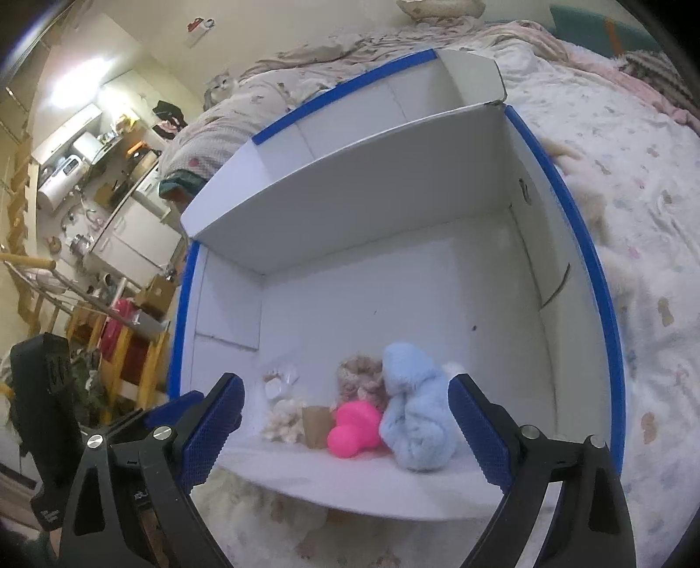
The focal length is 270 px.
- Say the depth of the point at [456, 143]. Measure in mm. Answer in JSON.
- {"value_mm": 165}
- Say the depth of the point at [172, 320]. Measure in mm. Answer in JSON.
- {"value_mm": 1719}
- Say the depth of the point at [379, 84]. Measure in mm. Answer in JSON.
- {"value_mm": 296}
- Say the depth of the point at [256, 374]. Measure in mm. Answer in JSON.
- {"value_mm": 322}
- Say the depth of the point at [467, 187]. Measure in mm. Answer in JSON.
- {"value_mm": 206}
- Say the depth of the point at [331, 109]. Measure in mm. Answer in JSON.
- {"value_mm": 337}
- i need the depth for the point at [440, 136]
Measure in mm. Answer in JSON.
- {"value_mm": 161}
